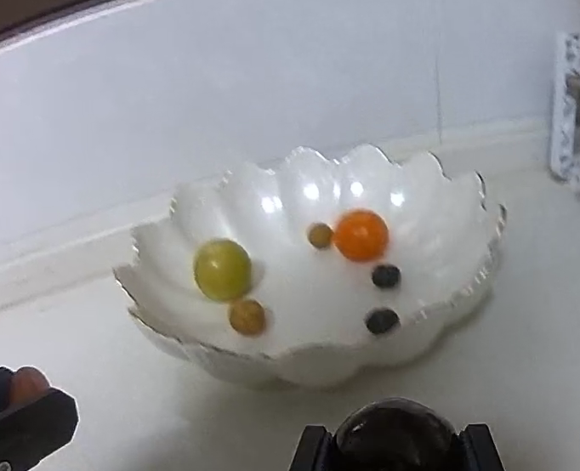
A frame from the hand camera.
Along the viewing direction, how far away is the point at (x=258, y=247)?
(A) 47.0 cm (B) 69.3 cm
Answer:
A
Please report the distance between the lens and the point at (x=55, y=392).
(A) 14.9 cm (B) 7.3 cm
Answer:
A
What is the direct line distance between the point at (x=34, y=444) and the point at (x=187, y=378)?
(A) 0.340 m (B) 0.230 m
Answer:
B
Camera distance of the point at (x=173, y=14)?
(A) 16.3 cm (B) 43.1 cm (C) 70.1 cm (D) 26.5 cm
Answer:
B
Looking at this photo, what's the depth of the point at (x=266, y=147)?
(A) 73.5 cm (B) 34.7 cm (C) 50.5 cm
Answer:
C
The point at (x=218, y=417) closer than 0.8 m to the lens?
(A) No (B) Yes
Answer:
B
